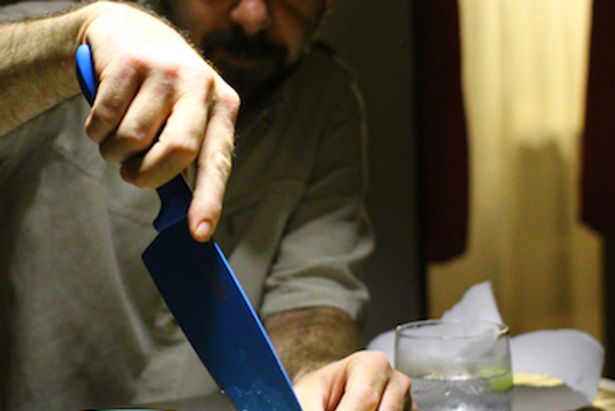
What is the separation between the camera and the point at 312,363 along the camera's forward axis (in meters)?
1.25

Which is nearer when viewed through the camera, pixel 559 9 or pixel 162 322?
pixel 162 322

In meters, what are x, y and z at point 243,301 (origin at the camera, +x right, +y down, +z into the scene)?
(-0.05, 0.07, 0.70)

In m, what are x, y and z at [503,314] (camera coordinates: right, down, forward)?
(0.63, 0.35, 2.95)

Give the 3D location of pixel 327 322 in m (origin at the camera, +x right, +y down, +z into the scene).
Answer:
(0.03, 0.18, 1.42)

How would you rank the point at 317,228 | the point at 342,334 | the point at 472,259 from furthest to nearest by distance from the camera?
the point at 472,259
the point at 317,228
the point at 342,334

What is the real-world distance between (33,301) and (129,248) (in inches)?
7.7

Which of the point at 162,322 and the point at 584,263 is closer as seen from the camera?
the point at 162,322

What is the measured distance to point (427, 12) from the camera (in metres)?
2.18

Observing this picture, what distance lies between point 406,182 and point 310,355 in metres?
0.90

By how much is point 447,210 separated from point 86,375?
1134mm

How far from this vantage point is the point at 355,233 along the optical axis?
1.67 meters

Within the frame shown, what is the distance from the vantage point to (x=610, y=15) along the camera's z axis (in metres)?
2.87

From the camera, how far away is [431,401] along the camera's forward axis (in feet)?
3.18

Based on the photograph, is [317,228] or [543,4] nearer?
[317,228]

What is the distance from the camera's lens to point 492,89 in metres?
2.85

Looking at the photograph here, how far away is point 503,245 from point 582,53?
0.71m

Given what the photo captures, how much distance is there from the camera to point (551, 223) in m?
3.04

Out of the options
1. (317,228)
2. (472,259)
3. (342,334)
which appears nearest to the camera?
(342,334)

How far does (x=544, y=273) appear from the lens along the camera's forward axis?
301 cm

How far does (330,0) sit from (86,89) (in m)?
1.18

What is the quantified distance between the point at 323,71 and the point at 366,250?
0.39 metres

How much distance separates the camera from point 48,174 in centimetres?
157
